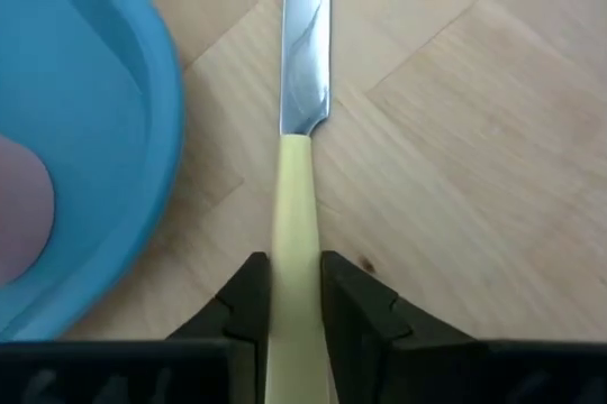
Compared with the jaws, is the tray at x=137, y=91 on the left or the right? Left.
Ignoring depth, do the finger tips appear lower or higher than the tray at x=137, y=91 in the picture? Lower.
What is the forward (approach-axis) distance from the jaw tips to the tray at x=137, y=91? 35 mm.
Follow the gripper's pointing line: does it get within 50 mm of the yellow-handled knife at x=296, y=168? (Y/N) Y.
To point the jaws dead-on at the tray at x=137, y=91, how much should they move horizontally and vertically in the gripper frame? Left by 51 mm and up by 48 mm.
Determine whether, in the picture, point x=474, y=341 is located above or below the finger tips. Below.
